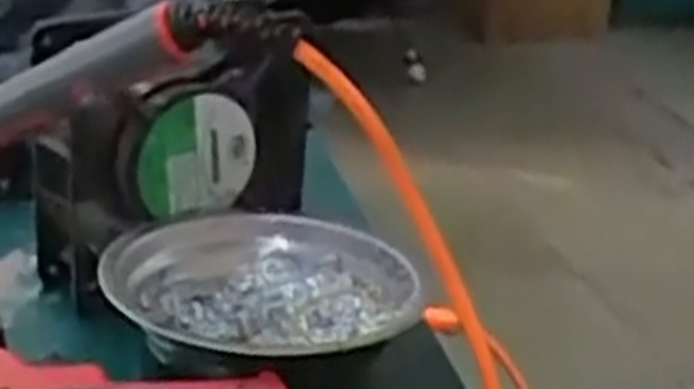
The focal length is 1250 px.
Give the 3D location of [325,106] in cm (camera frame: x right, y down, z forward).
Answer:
(-1.0, -3.9, 56.2)

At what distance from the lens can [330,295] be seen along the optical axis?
529 millimetres

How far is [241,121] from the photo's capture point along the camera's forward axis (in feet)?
1.77

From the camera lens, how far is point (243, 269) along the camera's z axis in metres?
0.54

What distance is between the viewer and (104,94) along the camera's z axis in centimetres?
38.0

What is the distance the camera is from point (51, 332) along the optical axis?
513mm

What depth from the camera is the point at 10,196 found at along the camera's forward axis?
64.9 centimetres

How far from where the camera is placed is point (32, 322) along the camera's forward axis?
0.51m

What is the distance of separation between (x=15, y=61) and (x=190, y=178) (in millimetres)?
384

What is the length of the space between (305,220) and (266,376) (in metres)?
0.13

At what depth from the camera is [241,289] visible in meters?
0.53

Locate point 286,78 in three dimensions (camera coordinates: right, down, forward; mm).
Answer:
(-27, -50, 548)

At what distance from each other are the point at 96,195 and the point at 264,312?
86 millimetres

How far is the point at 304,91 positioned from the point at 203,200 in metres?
0.07

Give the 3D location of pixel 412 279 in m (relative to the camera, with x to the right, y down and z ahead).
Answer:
(0.025, 0.033, 0.496)

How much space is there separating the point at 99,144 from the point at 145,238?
0.05 meters

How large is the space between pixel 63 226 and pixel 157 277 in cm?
5.1

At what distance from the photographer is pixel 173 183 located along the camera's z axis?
0.53 m
